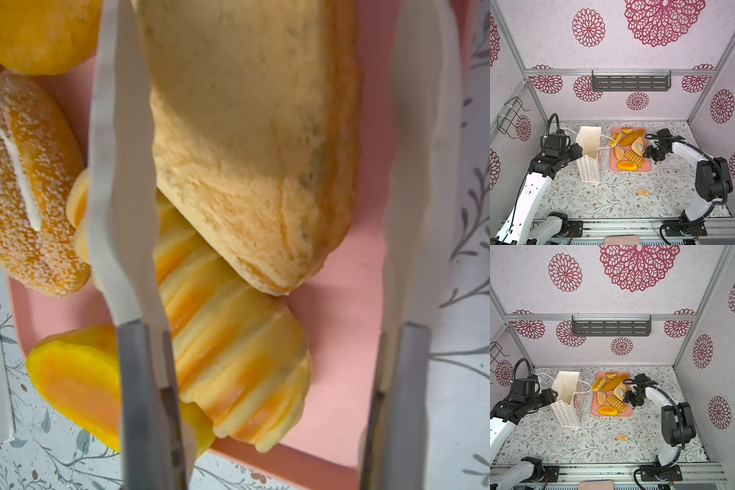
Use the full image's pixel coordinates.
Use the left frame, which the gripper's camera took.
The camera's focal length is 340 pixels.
Query: Q: in the gripper frame, how should the end effector translate to align with the sugar-crusted oval bun at (13,188)? Reply in plain English.
Result: Needs 12.2 centimeters left and 5.0 centimeters up to point at the sugar-crusted oval bun at (13,188).
Query: if the hand moves 5.3 centimeters straight ahead, does it still fall short of the sugar-crusted oval bun at (13,188)
Result: yes
